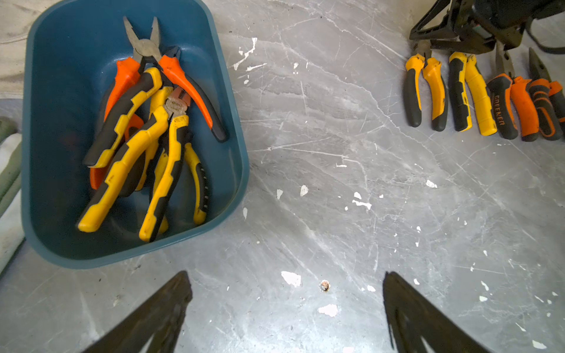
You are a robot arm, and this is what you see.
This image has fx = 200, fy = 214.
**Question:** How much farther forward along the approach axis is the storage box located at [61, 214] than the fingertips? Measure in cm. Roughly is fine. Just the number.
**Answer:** 7

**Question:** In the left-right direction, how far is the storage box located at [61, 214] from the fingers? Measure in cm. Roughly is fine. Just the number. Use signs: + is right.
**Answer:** -18

